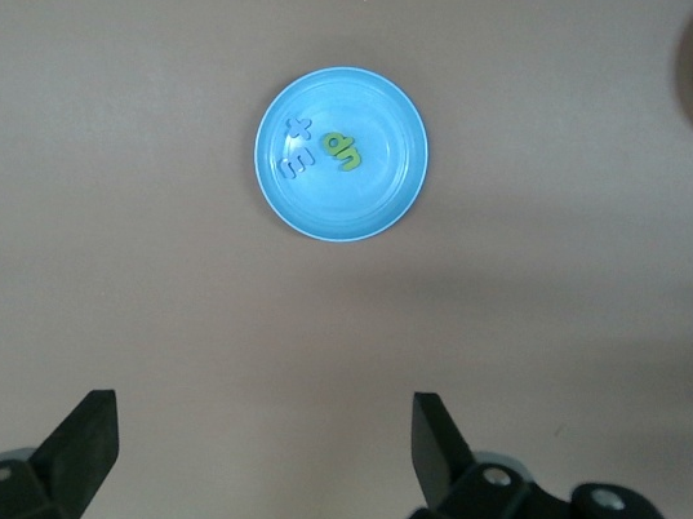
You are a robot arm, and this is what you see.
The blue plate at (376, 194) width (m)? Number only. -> 0.201
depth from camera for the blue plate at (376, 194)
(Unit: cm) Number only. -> 60.0
